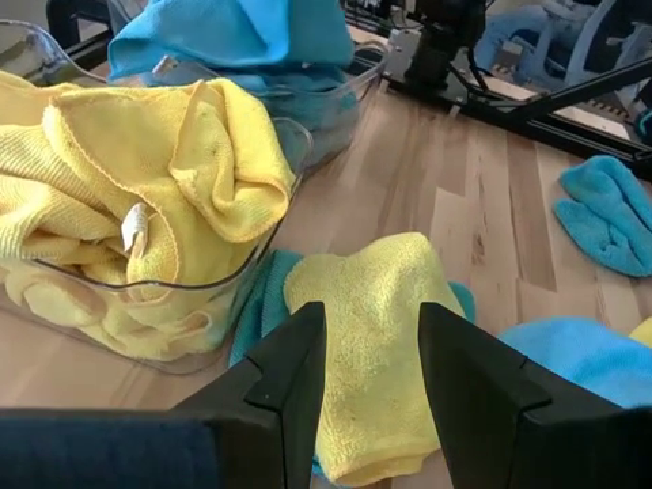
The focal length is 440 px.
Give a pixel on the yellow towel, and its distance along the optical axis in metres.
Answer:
(368, 355), 0.259 metres

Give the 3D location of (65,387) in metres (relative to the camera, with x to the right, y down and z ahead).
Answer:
(-0.155, 0.085, 0.263)

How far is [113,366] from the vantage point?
10.95 inches

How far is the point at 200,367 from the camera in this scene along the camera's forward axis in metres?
0.289

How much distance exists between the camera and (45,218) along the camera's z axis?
0.667ft

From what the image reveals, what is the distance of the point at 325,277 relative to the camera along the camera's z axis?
29.0 cm

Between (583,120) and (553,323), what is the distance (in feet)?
1.547

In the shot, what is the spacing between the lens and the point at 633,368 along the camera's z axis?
1.035ft

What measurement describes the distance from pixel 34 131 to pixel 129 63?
18.1cm

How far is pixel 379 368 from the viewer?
260 mm

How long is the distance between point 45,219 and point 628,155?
72.0 centimetres

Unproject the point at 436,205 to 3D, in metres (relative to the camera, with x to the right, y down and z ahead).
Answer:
(0.119, -0.042, 0.472)

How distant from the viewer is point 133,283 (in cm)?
20.4

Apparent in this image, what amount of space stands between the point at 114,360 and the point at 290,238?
17.0 centimetres

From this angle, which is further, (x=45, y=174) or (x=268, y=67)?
(x=268, y=67)

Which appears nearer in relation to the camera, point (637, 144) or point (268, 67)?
point (268, 67)

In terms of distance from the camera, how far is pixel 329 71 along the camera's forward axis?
433 millimetres

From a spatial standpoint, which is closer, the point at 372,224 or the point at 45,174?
the point at 45,174
